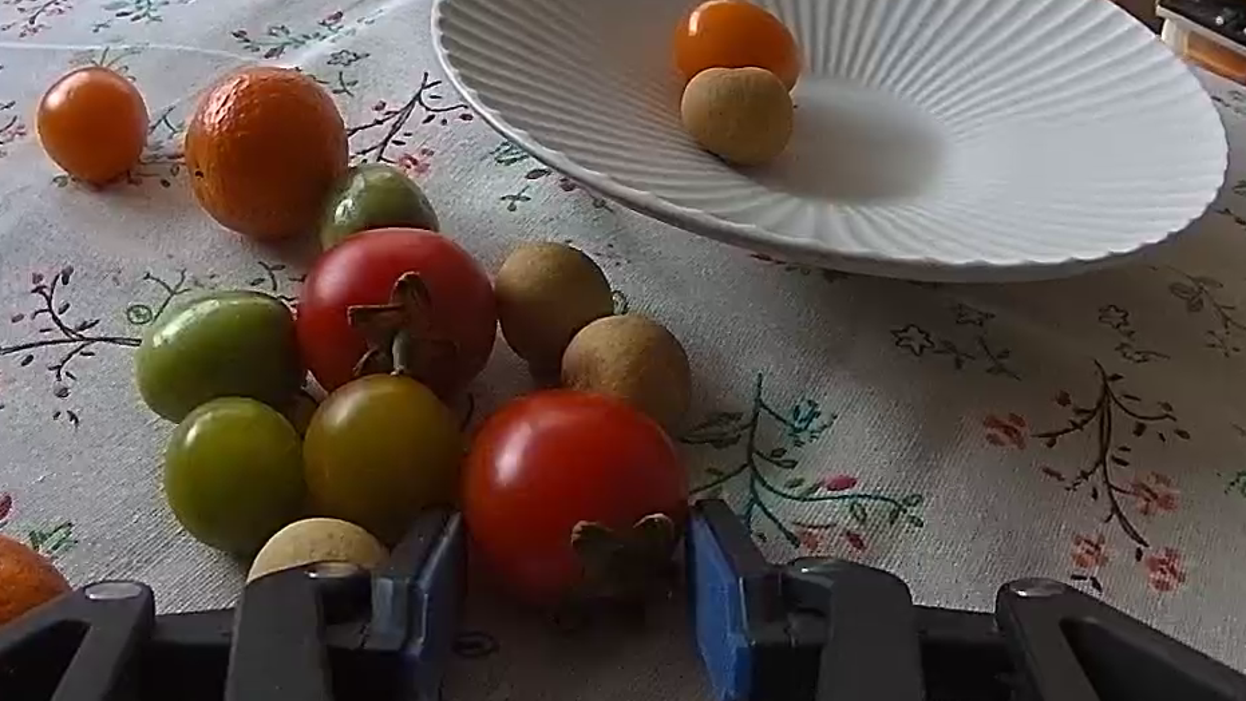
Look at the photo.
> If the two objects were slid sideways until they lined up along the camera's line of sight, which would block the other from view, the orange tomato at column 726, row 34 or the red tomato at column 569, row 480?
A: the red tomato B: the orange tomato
A
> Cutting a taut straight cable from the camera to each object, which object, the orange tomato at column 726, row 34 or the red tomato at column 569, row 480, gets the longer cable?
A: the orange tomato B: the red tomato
A
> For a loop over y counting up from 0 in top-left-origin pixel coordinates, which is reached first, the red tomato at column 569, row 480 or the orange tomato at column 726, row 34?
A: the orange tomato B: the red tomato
A
